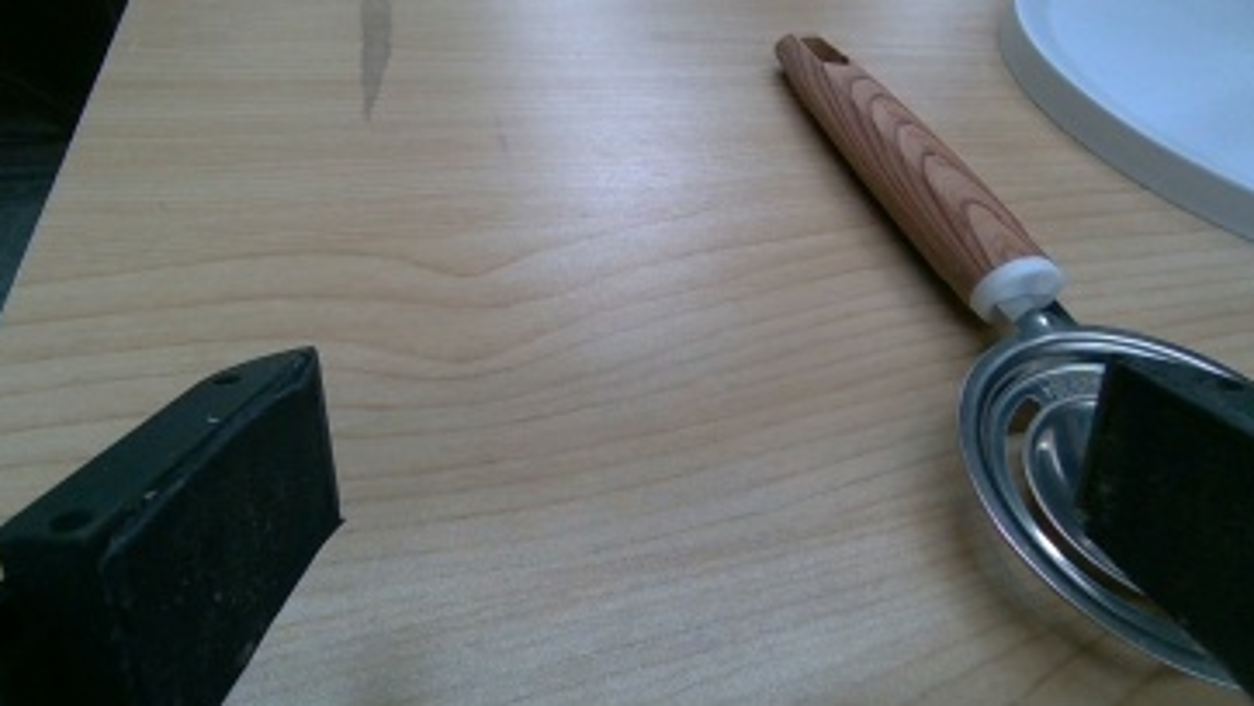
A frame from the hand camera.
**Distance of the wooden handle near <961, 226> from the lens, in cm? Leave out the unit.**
16.2

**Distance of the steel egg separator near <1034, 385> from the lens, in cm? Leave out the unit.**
14.4

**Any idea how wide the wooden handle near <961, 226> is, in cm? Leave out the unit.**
1.9

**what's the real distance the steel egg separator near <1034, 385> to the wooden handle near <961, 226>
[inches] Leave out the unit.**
1.5

